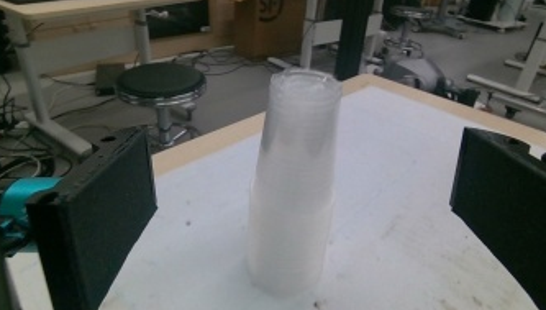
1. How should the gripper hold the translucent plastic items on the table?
Gently, without squeezing hard.
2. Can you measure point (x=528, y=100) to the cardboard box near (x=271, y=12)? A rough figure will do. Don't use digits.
one hundred eighty-nine centimetres
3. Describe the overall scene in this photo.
Translucent plastic cups stand upside down in a stack on a white tabletop with a light wood edge, between two black gripper fingers. Behind the table is a cluttered workspace with a round black-topped stool, desks, a brown cardboard box and cables on the grey floor.
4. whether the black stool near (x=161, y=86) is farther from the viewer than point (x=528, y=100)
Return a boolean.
false
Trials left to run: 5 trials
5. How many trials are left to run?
There are 5 trials left to run.
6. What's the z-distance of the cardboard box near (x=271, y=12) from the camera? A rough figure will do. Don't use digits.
two hundred sixty-two centimetres
